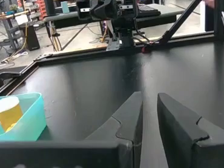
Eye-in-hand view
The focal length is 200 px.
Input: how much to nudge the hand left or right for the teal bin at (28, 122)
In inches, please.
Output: left 7.6 inches
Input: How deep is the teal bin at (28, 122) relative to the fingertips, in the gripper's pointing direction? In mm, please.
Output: 189 millimeters
